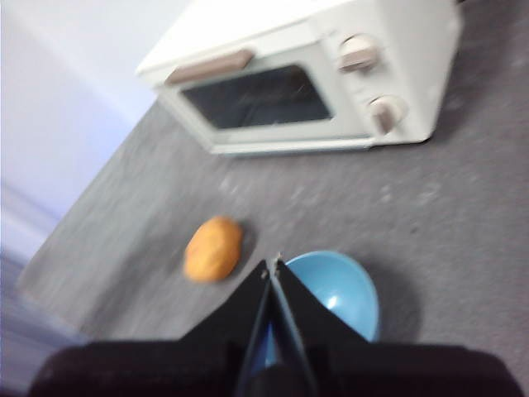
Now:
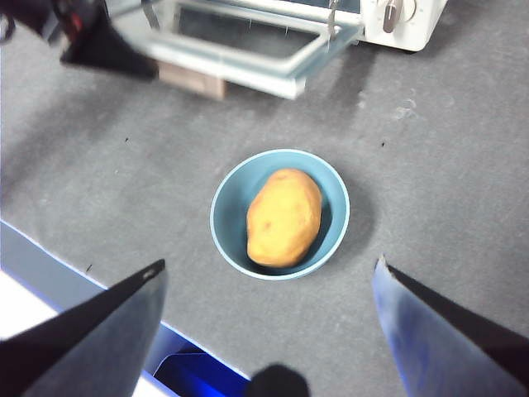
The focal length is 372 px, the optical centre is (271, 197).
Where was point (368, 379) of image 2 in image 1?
out of view
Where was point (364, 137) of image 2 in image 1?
[395, 227]
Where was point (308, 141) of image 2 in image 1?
[342, 241]
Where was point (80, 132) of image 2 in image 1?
[155, 270]
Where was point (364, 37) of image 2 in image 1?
[372, 143]
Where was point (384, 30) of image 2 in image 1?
[384, 131]
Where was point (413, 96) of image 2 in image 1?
[435, 179]
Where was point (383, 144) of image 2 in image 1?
[413, 230]
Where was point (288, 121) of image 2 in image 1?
[322, 225]
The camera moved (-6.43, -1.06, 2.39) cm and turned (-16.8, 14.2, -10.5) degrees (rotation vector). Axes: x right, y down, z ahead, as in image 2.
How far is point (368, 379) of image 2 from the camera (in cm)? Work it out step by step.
Same point in image 1: out of view, so can't triangulate
Estimated depth ≈ 29.9 cm
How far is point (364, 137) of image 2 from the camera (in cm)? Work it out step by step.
Same point in image 1: (395, 227)
Lens distortion: small
Corrected for the turn = (395, 227) rotated by (16.8, -14.2, 10.5) degrees = (302, 131)
Disparity in x = 302 − 364 = -62 px
Pixels from centre = 302 − 271 = 31 px
Depth = (focal length × move right − pixels from centre × move ahead) / disparity = (372 × (-6.43) − 31 × 2.39) / (-62) = (-2391.96 − 74.09) / (-62) = -2466.05 / (-62) = 39.8 cm
